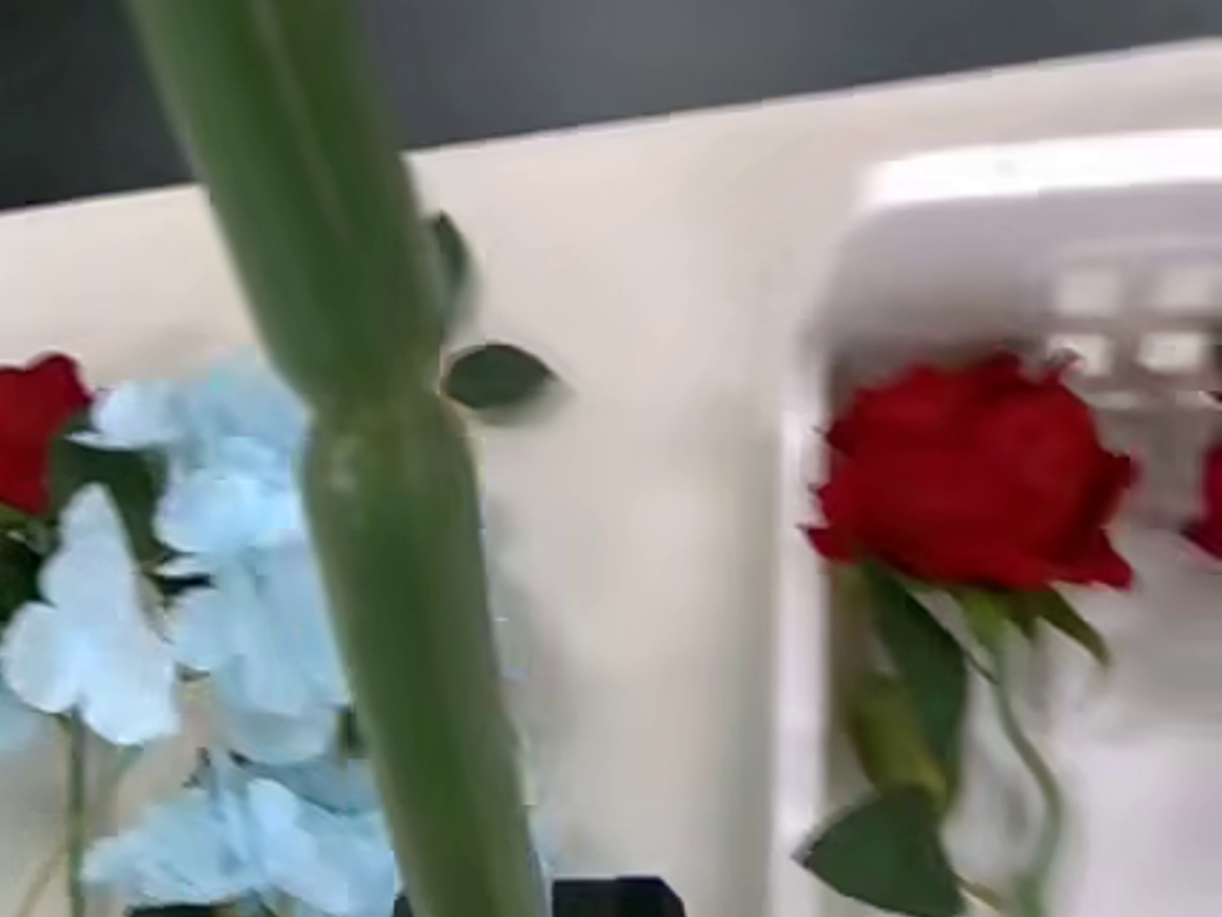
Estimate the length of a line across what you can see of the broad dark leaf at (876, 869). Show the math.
True span: about 3.0 cm
Edges: (829, 885), (941, 849)
Span in the image = sqrt((941 - 829)^2 + (885 - 849)^2) = 118 px
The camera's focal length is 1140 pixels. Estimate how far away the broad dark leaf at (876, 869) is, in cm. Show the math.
Depth = focal length * true span / span in the image = 1140 * 3.0 / 118 = 29.0 cm
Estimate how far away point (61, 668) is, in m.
0.345
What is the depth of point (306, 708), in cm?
33.9
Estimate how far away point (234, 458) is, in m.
0.367
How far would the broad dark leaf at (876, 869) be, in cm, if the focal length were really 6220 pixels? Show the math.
Depth = focal length * true span / span in the image = 6220 * 3.0 / 118 = 158.1 cm
